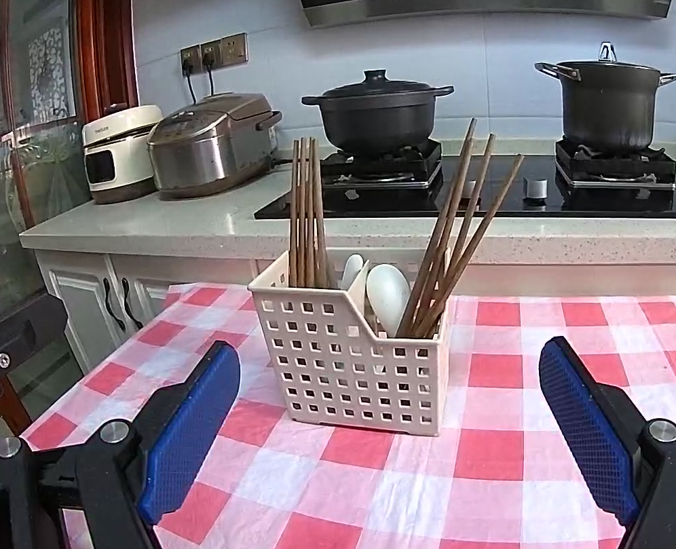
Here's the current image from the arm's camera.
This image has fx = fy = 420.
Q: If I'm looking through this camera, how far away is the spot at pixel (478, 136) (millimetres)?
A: 992 millimetres
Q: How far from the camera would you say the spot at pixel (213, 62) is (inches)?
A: 44.6 inches
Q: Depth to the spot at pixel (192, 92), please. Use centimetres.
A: 120.9 centimetres
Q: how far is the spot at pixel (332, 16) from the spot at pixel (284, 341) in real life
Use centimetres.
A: 87.4 centimetres
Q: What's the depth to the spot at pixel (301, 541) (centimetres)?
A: 26.2 centimetres
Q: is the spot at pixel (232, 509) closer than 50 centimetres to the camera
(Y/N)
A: Y
